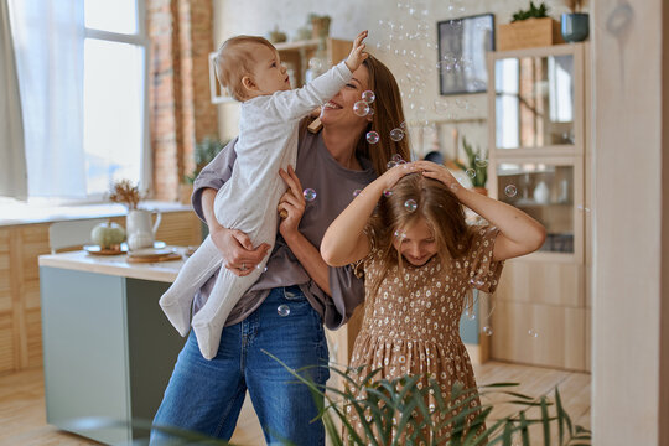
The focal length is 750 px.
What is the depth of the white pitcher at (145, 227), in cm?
314.5
